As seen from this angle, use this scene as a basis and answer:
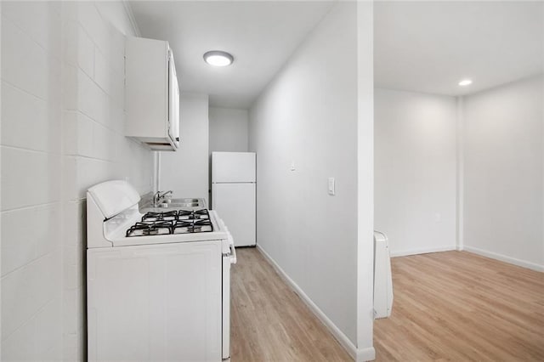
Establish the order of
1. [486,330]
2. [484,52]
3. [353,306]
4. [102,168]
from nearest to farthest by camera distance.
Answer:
[102,168], [353,306], [486,330], [484,52]

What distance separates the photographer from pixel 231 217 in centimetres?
429

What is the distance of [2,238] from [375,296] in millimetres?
1921

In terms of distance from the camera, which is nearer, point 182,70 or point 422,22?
point 422,22

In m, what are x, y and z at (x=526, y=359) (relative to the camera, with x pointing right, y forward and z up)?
(1.65, 1.74, -1.16)

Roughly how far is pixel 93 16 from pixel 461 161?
487 cm

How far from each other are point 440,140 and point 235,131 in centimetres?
345

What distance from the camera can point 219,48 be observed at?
2637mm

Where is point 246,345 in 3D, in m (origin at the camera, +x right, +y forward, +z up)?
(-0.17, 1.87, -1.15)

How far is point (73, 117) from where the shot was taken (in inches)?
45.9

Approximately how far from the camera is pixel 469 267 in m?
3.49

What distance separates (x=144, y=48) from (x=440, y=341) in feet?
9.71

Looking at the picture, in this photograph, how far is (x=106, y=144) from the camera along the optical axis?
154 cm

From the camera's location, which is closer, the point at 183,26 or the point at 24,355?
the point at 24,355

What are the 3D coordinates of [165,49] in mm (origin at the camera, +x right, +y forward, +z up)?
(-758, 1906, 934)

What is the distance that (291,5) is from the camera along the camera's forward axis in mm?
1972

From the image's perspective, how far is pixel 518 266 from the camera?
3486 millimetres

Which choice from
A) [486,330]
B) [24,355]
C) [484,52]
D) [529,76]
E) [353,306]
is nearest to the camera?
[24,355]

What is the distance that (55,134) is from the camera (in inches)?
43.3

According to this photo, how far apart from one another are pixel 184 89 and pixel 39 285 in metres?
3.39

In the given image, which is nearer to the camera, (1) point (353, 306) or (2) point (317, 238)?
(1) point (353, 306)

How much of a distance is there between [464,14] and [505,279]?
2870 mm

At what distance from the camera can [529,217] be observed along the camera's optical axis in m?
3.40
